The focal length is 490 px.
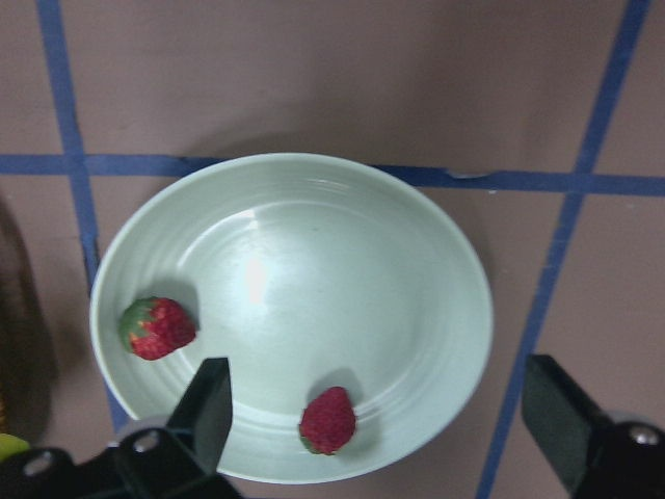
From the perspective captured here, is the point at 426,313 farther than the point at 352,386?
No

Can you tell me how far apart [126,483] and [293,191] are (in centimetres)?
15.0

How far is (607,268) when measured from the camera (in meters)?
0.25

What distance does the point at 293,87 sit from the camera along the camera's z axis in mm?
210

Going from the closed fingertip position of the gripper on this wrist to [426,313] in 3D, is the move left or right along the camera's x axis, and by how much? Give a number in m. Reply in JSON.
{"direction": "right", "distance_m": 0.033}

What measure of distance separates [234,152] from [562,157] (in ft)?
0.50

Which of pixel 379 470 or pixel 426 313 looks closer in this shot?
pixel 426 313

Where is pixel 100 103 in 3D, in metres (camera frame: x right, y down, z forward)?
(-0.106, -0.064, 0.214)

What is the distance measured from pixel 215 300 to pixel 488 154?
0.15 metres

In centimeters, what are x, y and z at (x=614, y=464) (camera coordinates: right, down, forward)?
(5.1, 4.0, 9.0)

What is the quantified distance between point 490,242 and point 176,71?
0.549ft

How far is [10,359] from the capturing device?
0.911 ft

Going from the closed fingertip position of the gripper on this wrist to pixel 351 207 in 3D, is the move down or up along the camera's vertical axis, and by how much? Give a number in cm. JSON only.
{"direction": "up", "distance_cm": 5.7}

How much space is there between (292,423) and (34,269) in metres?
0.16

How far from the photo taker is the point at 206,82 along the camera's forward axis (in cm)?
20.9

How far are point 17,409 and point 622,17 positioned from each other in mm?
379

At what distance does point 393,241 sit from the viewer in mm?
235

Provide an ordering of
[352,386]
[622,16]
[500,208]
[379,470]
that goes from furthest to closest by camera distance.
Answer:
[379,470] > [352,386] > [500,208] > [622,16]

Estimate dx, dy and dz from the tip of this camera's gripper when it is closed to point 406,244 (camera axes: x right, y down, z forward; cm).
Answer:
(2.0, -4.0, 7.5)

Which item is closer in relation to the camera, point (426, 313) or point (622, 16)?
point (622, 16)

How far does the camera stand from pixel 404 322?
26.0 cm

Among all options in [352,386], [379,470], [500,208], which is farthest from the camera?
[379,470]

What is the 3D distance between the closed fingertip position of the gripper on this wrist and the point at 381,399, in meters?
0.13

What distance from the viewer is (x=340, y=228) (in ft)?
0.77

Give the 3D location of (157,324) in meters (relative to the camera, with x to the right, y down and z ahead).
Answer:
(-0.088, 0.037, 0.234)

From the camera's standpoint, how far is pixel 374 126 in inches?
8.58

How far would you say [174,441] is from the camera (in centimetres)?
10.0
